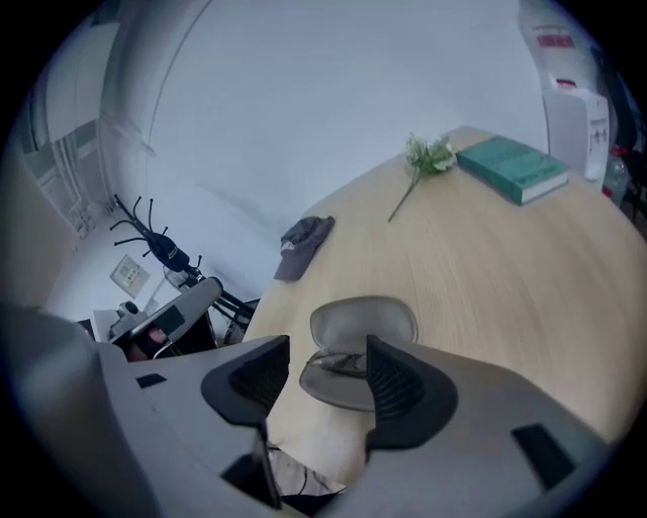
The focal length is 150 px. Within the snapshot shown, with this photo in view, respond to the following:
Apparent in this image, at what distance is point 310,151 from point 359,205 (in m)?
0.508

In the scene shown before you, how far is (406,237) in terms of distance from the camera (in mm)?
316

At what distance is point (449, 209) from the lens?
0.279 meters

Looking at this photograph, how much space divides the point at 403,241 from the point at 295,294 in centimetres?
33.0

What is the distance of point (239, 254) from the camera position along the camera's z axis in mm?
1693

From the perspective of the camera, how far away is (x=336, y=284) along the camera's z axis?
1.196 feet

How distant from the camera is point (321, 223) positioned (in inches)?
22.71

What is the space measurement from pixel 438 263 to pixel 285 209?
3.533ft

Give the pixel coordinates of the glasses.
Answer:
(338, 361)

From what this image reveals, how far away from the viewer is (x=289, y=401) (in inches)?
9.09

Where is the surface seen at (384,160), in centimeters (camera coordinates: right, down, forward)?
(32.8, -54.1, 72.0)

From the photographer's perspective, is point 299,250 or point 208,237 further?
point 208,237

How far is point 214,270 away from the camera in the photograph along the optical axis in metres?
2.157

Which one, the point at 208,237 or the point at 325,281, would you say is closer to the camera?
the point at 325,281

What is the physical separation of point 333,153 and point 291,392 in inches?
39.49

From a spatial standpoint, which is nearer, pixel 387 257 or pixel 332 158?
pixel 387 257

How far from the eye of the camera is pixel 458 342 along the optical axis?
145 mm

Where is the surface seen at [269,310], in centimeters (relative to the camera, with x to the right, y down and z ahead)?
(-19.0, 17.5, 50.0)
